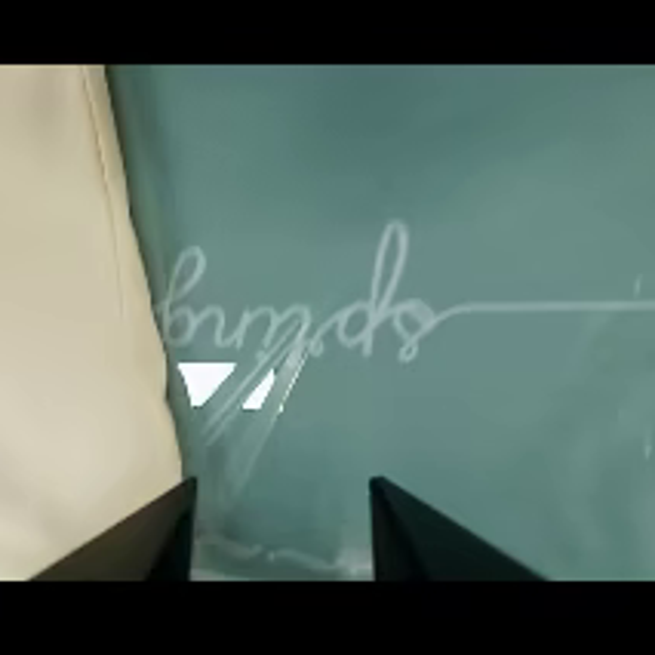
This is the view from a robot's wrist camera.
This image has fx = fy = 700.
> How distant is the surface at 585,327 from the surface at 619,521?
~72 millimetres.
> Would you say the surface at 428,548 is behind the surface at 619,521, depth-wise, from the camera's view?
No.
> How far is the surface at 555,515 from me, looking through this camera?
~237 millimetres.
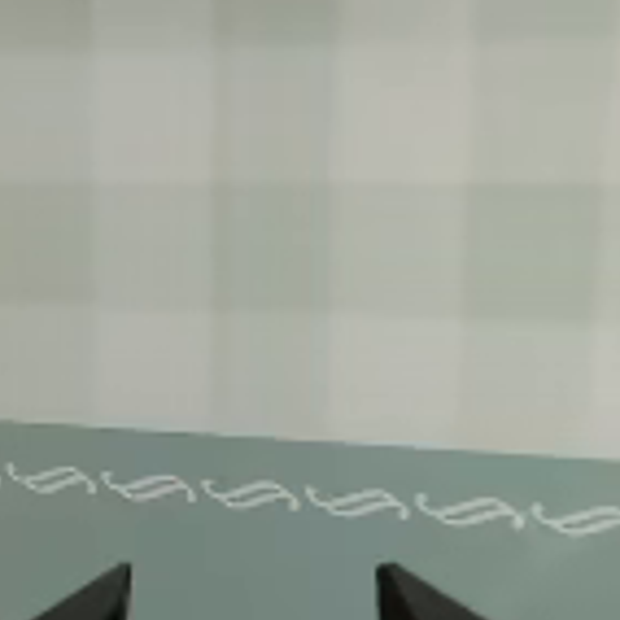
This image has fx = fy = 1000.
> How distant is the surface at 2,146 from the surface at 220,242?
~81 millimetres.
> How far is the surface at 604,211 from me, looking through this camera?
~304 millimetres.
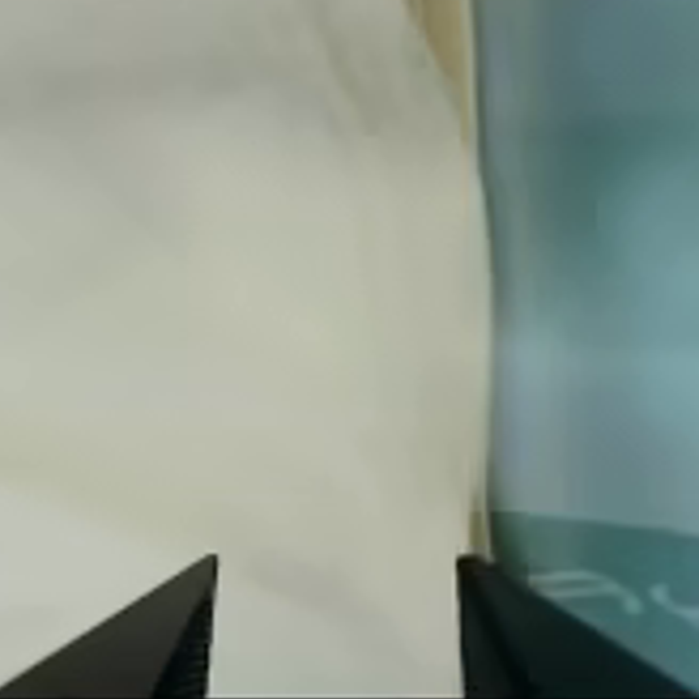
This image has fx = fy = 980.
> How distant is the surface at 526,300 from the surface at 112,662?
~94 millimetres.
> How far is the surface at 121,620 from me, looking through this camera?
~155 millimetres.
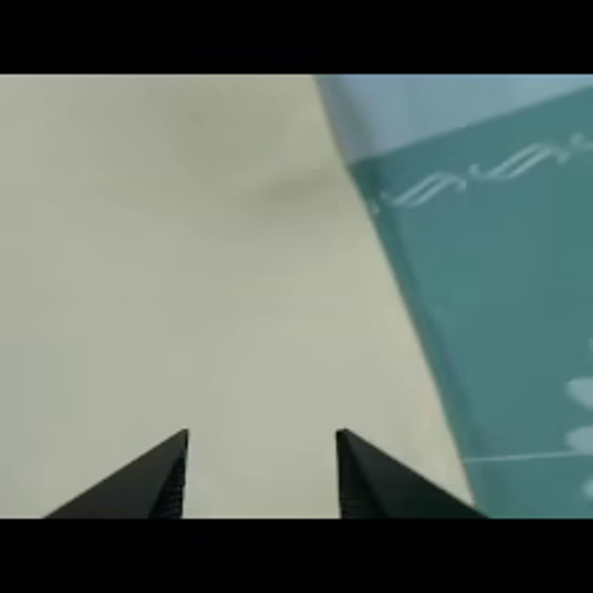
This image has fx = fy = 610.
> How distant is the surface at 530,416 from the surface at 27,414?
~285 millimetres.
> How far is the surface at 218,393 from me, looking through this camera?
~311 millimetres.
